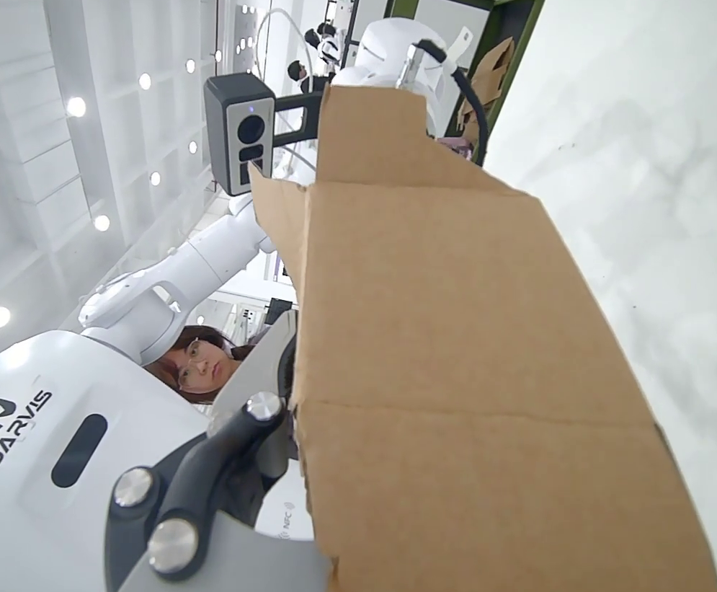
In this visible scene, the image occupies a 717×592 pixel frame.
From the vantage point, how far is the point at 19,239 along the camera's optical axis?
3.812m

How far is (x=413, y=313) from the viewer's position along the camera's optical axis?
8.4cm

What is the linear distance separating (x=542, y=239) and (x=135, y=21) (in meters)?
6.658

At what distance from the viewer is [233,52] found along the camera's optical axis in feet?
20.442

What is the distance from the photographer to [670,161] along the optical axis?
0.890ft

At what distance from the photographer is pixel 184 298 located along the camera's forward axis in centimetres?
49.7

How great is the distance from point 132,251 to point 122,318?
6059 mm

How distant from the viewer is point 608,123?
0.337 meters

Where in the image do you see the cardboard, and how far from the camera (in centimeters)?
[466,375], 7.4 centimeters

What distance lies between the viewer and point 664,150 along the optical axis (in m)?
0.276

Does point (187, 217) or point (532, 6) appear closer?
point (532, 6)

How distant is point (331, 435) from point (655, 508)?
61 mm

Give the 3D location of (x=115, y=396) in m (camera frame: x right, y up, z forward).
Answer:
(-0.256, -0.105, 0.327)

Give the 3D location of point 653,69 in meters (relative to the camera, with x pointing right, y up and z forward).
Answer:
(0.248, 0.190, 0.292)

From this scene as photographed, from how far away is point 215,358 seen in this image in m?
0.838

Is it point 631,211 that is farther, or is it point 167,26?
point 167,26

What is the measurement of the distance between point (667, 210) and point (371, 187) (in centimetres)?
27.8

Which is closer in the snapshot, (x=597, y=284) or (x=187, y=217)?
(x=597, y=284)
